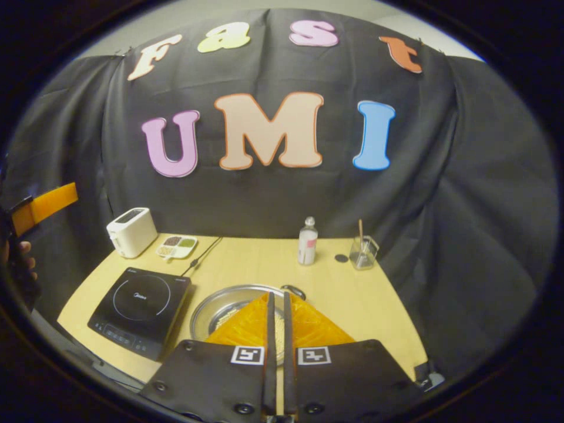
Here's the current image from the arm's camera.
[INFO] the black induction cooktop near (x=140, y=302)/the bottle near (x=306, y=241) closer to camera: the black induction cooktop
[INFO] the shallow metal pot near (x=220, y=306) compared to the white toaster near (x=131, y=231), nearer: the shallow metal pot
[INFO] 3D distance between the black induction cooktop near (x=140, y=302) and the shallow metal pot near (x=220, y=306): 240 mm
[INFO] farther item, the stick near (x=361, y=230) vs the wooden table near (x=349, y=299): the stick
